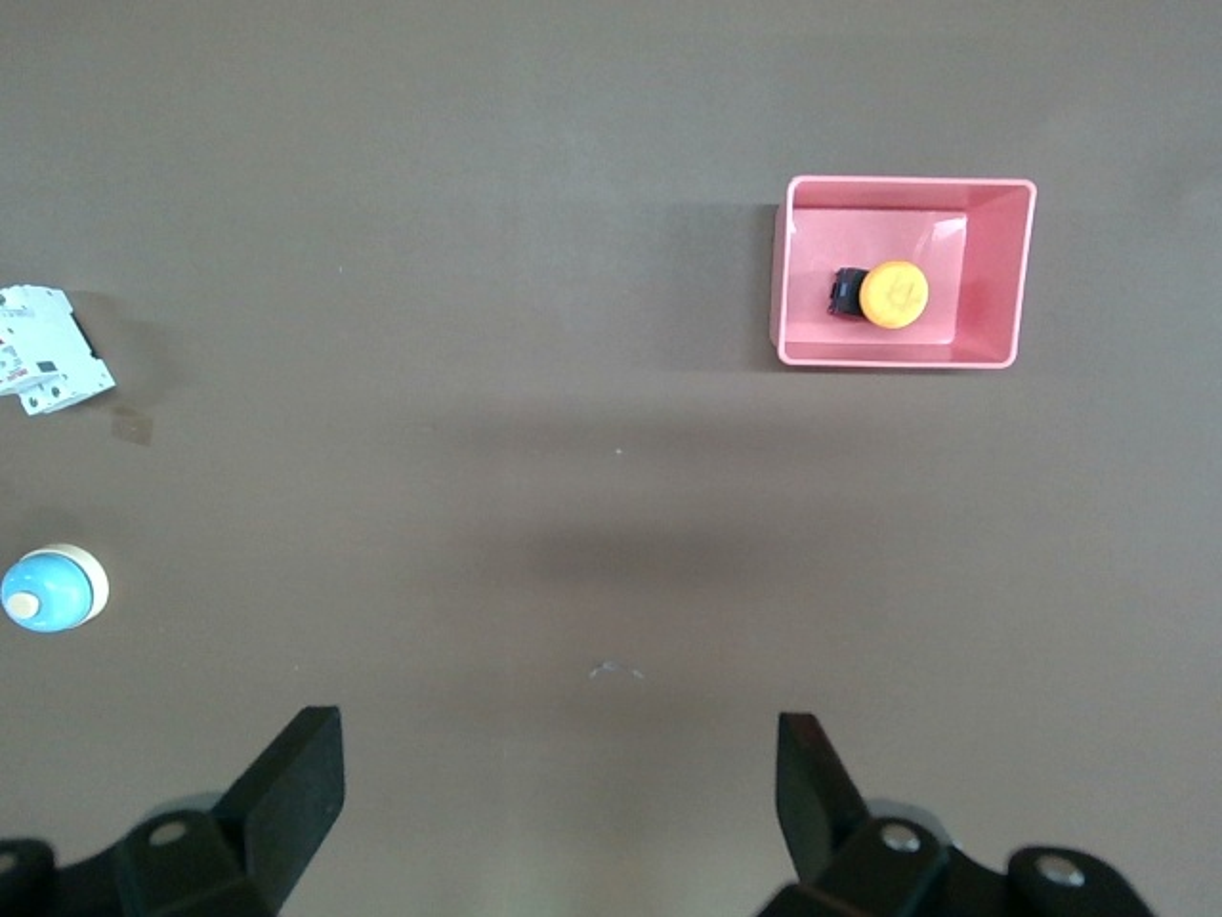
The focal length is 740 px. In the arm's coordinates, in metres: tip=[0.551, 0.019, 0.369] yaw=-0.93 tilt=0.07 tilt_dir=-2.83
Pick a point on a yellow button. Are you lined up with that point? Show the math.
Yellow button: pixel (892, 287)
Spot straight below the gripper: (608, 448)
Gap right in the picture ≈ 0.168 m
Gap up in the picture ≈ 0.108 m
Picture right, in the arm's axes = (cos(yaw), sin(yaw)) = (cos(-0.93), sin(-0.93)) = (0.598, -0.802)
Picture up, in the arm's axes = (-sin(yaw), cos(yaw)) = (0.802, 0.598)
Move = gap right * picture right + gap up * picture up = 0.168 * (0.598, -0.802) + 0.108 * (0.802, 0.598) = (0.187, -0.070) m
New position = tip + move = (0.551, 0.019) + (0.187, -0.070) = (0.738, -0.051) m
Distance to move = sqrt(0.187^2 + (-0.070)^2) = 0.200 m
Lined up (within 0.02 m)? 0.200 >= 0.02, so no
